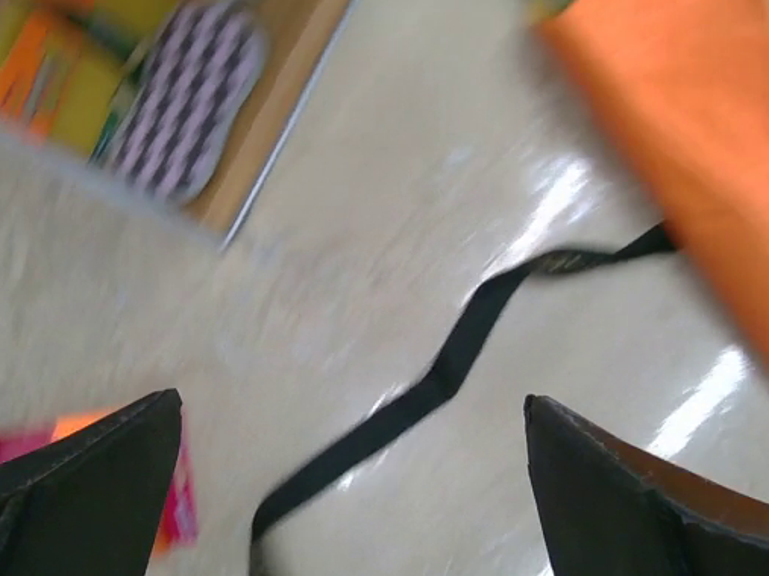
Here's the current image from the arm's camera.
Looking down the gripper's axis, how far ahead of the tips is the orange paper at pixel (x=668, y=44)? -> 0.249 m.
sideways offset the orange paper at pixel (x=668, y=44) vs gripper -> Right: 0.171 m.
